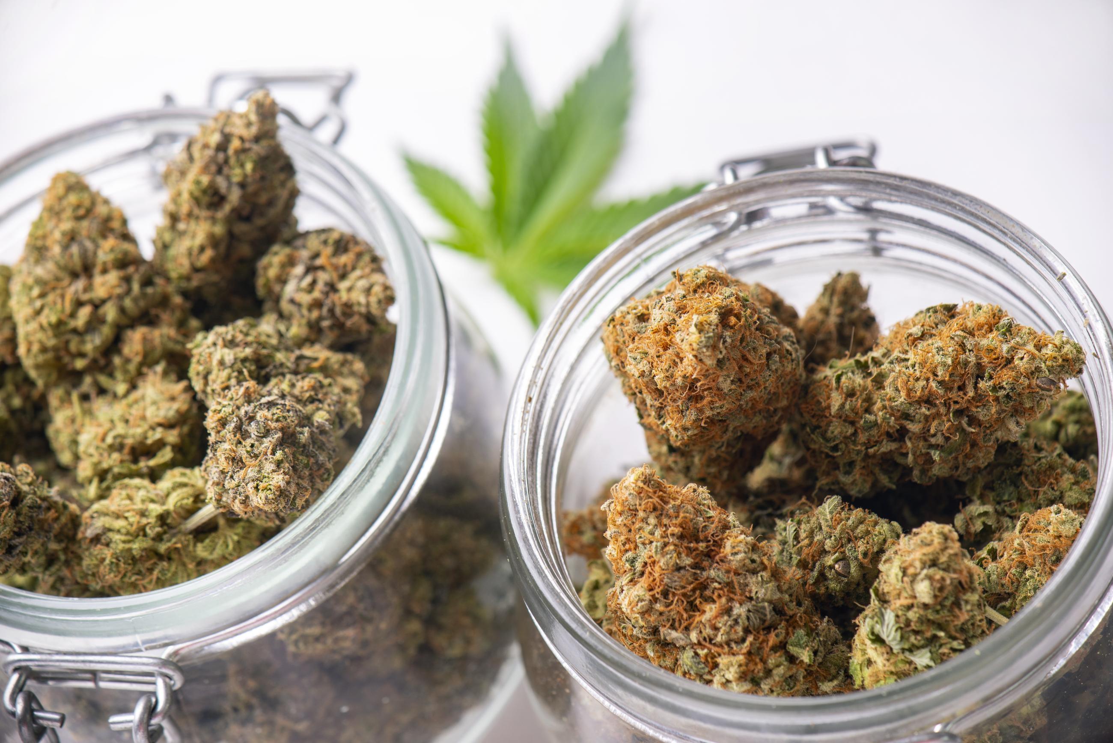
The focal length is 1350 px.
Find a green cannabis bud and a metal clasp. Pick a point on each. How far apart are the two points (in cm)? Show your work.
Green cannabis bud: pixel (930, 398), depth ≈ 18.7 cm
Metal clasp: pixel (802, 159), depth ≈ 24.0 cm
Offset in the image plane ≈ 4.2 cm
Depth offset = 24.0 - 18.7 = 5.3 cm
Straight-line distance = √(offset in the image plane² + depth offset²) = √(4.2² + 5.3²) = 6.8 cm
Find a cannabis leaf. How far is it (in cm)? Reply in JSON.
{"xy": [546, 180], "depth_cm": 31.1}
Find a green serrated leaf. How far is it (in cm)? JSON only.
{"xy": [577, 145], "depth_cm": 31.5}
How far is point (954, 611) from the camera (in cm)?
17.4
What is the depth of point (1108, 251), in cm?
29.0
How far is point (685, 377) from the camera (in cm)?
18.5
